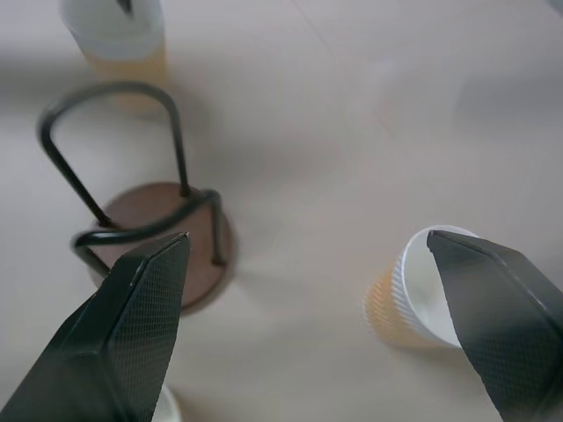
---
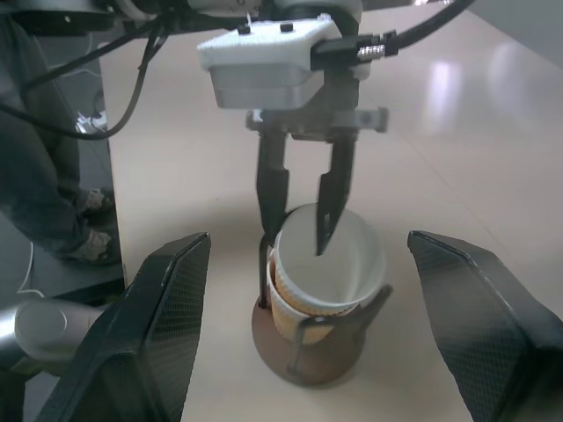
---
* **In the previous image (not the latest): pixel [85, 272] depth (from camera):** 0.260 m.
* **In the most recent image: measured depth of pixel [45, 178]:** 0.867 m.
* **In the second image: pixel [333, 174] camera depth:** 0.200 m.
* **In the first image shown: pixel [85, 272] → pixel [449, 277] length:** 0.256 m.
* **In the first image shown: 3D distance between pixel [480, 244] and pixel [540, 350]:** 0.027 m.
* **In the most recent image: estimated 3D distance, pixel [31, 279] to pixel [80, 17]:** 1.102 m.
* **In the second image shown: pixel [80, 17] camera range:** 0.227 m.
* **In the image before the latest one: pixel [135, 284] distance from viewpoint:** 0.068 m.
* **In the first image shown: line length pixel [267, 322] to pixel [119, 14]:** 0.263 m.
